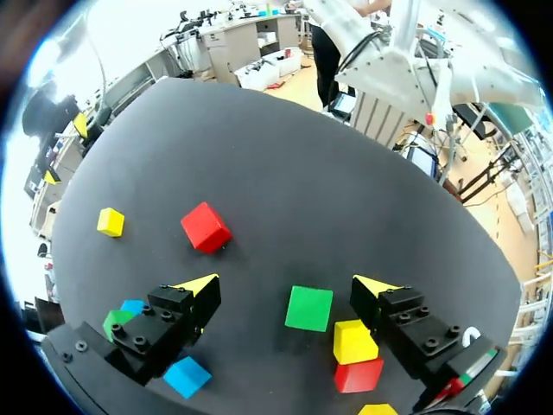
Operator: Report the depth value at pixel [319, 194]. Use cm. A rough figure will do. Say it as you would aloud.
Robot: eighteen centimetres
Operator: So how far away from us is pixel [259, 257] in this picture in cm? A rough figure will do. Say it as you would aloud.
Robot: sixteen centimetres
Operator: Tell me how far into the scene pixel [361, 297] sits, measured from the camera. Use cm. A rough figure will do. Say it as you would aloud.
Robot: nine centimetres
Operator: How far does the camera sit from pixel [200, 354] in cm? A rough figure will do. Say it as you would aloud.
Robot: twelve centimetres
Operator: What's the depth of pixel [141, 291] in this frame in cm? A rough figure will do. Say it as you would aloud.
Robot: fifteen centimetres
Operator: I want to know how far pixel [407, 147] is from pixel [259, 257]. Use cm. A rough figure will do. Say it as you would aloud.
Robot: ninety-five centimetres
